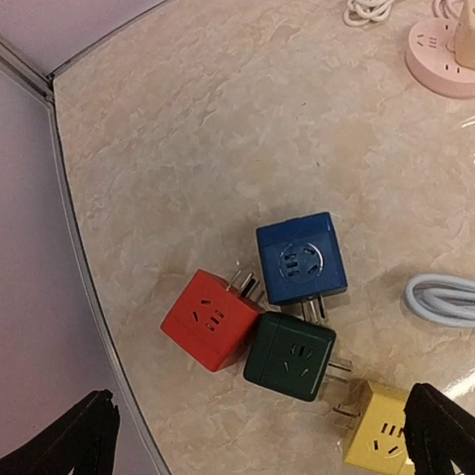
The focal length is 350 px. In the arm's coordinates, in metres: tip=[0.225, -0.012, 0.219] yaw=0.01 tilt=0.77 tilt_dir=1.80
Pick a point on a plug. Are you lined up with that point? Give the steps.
Plug: at (213, 316)
Going straight down, the gripper lands at: (304, 367)
Gap right in the image ≈ -0.068 m
Gap up in the image ≈ 0.040 m
Image right, in the arm's axes = (cos(yaw), sin(yaw)) = (cos(0.01), sin(0.01)) = (1.000, 0.010)
Image up, in the arm's axes = (-sin(yaw), cos(yaw)) = (-0.010, 1.000)
Move = gap right × image right + gap up × image up = -0.068 × (1.000, 0.010) + 0.040 × (-0.010, 1.000) = (-0.068, 0.039) m
Goal = tip + move = (0.225, -0.012) + (-0.068, 0.039) = (0.157, 0.027) m
Length of the move = √((-0.068)² + 0.039²) = 0.078 m
Lined up (within 0.02 m)? 0.078 ≥ 0.02, so no
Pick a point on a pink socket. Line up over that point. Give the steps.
Pink socket: at (433, 66)
Going straight down, the gripper lands at: (304, 367)
Gap right in the image ≈ 0.154 m
Gap up in the image ≈ 0.270 m
Image right, in the arm's axes = (cos(yaw), sin(yaw)) = (cos(0.01), sin(0.01)) = (1.000, 0.010)
Image up, in the arm's axes = (-sin(yaw), cos(yaw)) = (-0.010, 1.000)
Move = gap right × image right + gap up × image up = 0.154 × (1.000, 0.010) + 0.270 × (-0.010, 1.000) = (0.151, 0.272) m
Goal = tip + move = (0.225, -0.012) + (0.151, 0.272) = (0.376, 0.260) m
Length of the move = √(0.151² + 0.272²) = 0.311 m
Lined up to begin with (within 0.02 m)? 0.311 ≥ 0.02, so no
